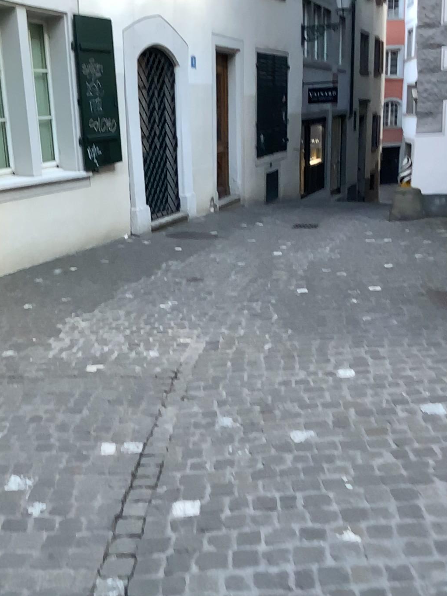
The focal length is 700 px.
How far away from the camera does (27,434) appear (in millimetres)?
3254

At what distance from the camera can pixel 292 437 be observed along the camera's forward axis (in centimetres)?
311

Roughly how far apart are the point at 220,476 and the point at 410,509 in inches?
29.6

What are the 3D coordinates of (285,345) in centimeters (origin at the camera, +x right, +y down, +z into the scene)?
(39, 30, 439)

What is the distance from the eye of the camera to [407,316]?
484cm

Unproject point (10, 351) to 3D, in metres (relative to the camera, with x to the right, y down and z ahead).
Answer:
(-1.36, 0.35, 4.40)

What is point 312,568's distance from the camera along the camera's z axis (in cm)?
218

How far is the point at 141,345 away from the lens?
180 inches

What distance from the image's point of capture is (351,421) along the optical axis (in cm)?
322

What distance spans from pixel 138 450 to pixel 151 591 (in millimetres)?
1003

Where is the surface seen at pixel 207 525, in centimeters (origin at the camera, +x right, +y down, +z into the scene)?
(-6, 81, 248)

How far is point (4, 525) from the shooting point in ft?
8.19

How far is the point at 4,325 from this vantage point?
493cm

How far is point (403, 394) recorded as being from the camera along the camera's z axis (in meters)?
3.47
